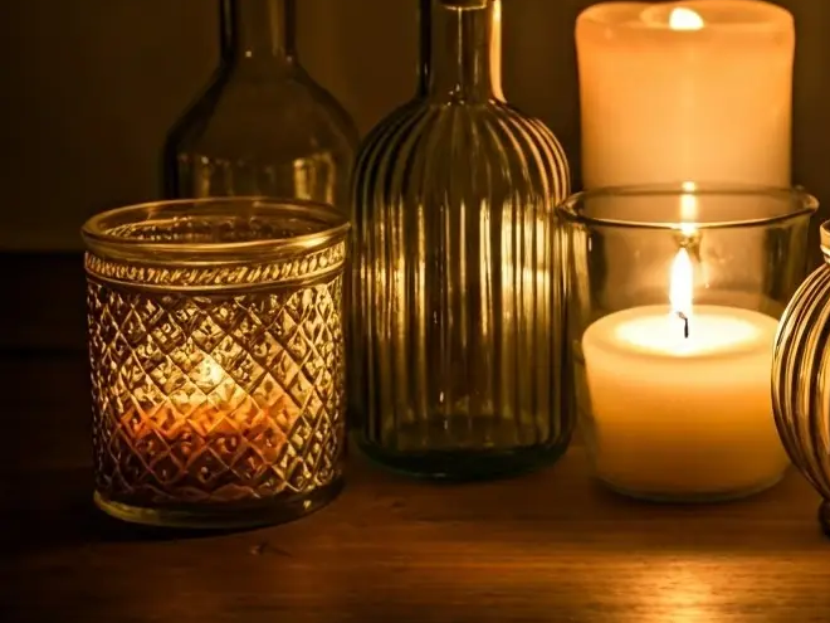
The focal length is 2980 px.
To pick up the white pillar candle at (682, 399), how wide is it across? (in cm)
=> Roughly 6.0 centimeters.
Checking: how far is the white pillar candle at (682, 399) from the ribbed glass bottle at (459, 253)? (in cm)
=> Roughly 10.0 centimeters.
